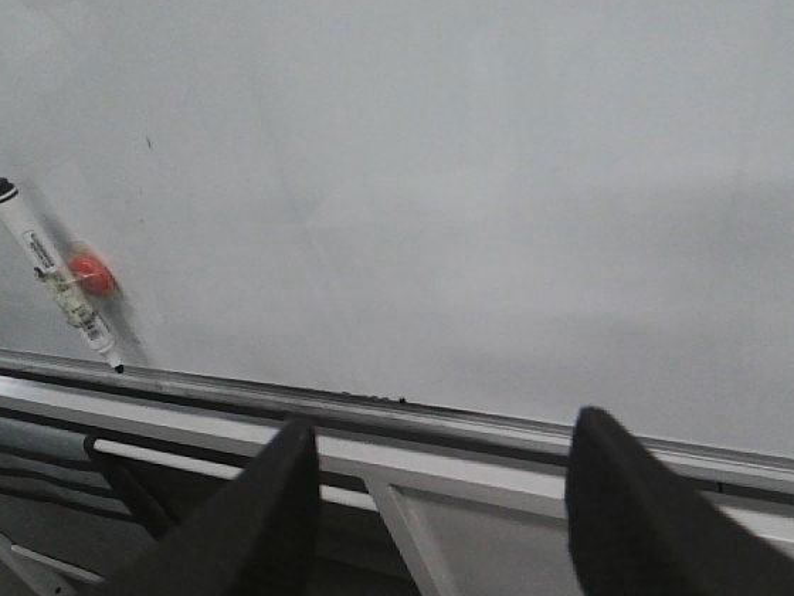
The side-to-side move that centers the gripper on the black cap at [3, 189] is 0.225 m to the left.
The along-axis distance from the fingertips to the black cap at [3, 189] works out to 0.257 m.
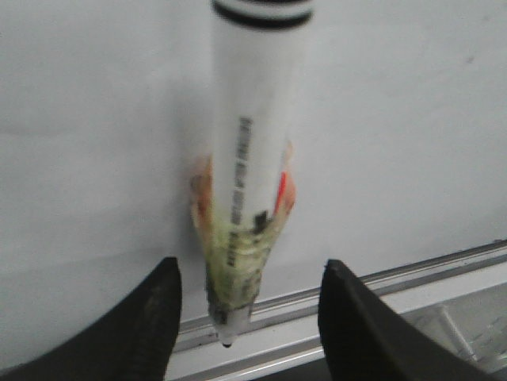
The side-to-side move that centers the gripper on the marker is 0.002 m to the left.
